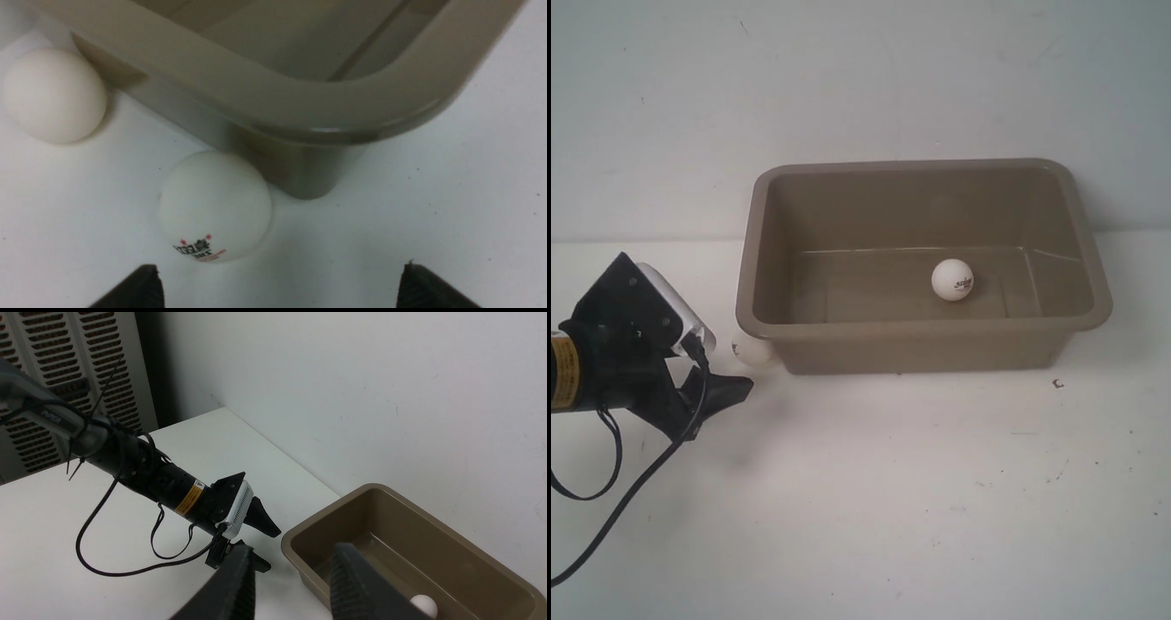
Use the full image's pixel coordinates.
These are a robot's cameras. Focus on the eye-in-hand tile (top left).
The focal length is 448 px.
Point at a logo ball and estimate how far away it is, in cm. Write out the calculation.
Position in the image: (214, 205)
Edge pixels: (157, 204), (272, 208)
Apparent span = sqrt((272 - 157)**2 + (208 - 204)**2) = 115 px
Actual span ~ 4.0 cm
Distance from the camera = focal length * actual span / apparent span = 448 * 4.0 / 115 = 15.6 cm
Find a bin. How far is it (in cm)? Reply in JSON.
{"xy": [268, 104], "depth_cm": 9.7}
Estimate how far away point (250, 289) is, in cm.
17.1
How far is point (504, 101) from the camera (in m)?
0.21
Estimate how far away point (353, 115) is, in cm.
9.4
